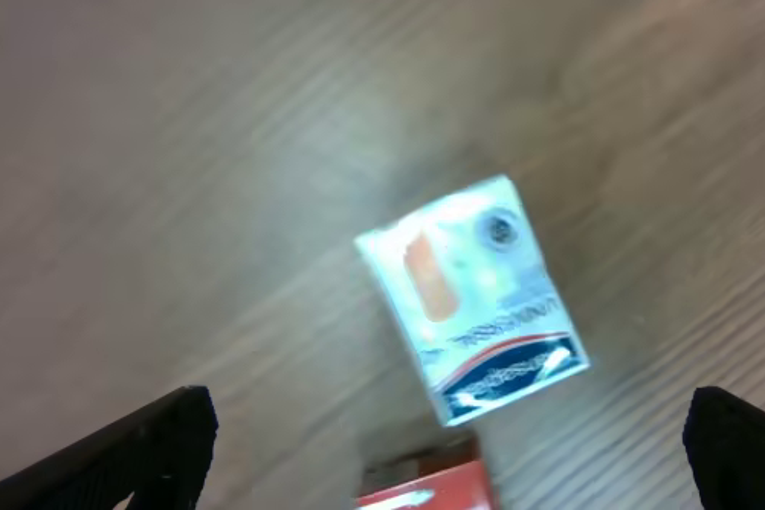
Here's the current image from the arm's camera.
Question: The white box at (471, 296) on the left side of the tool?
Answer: no

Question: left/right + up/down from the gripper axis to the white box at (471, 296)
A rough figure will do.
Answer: right by 1 centimeter; down by 6 centimeters

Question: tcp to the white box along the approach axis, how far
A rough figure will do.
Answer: 14 centimeters

